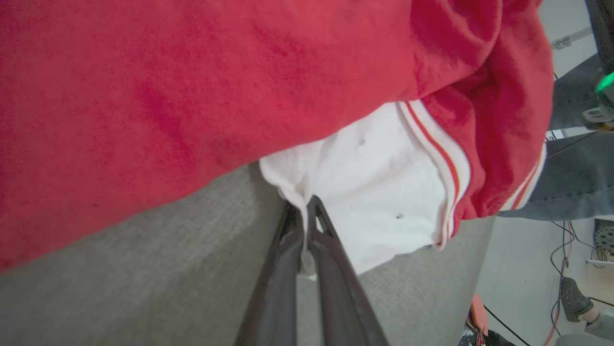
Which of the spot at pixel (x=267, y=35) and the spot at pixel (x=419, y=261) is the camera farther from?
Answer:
spot at pixel (x=419, y=261)
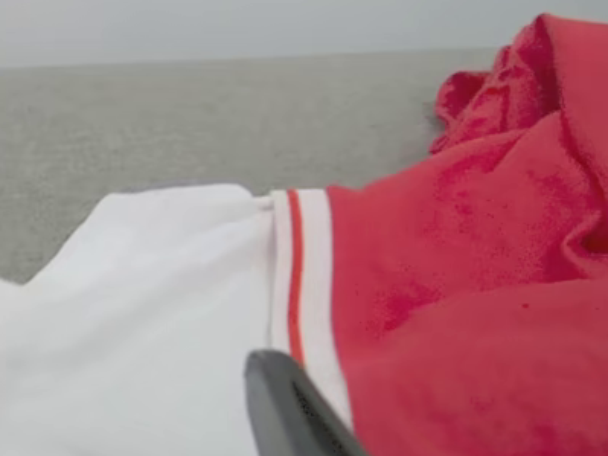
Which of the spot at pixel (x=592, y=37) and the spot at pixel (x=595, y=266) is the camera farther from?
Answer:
spot at pixel (x=592, y=37)
